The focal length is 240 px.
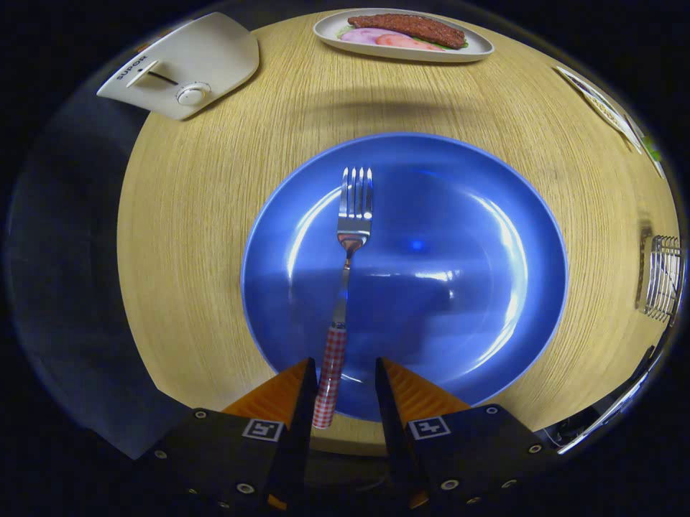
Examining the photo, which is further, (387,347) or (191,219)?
(191,219)

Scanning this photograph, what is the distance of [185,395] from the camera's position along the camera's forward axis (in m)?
0.24

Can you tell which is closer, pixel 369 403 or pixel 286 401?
pixel 286 401

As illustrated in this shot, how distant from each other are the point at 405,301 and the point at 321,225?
0.262 feet

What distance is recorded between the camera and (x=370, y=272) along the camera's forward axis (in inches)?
6.02

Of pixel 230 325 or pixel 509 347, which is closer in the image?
pixel 509 347

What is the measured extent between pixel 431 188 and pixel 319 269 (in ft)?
0.32

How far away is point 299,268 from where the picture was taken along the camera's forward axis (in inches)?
6.30

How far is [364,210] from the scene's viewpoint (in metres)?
0.15

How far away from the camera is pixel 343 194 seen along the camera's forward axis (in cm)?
14.7

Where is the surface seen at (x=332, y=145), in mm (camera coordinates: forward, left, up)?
(159, 9, 98)

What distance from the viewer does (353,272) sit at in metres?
0.15

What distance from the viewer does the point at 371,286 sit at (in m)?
0.15

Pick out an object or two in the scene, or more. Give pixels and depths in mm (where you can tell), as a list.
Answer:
- wire cutlery holder [660,276]
- white toaster [187,64]
- fork [349,237]: 150 mm
- large blue plate [468,215]: 135 mm
- flat printed card [604,108]
- round wooden table [195,237]: 192 mm

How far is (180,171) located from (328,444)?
0.39 metres

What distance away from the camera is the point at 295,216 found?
14.9 centimetres

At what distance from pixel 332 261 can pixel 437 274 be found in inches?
2.75

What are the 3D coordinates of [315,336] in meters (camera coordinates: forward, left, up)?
(0.163, 0.022, -0.065)
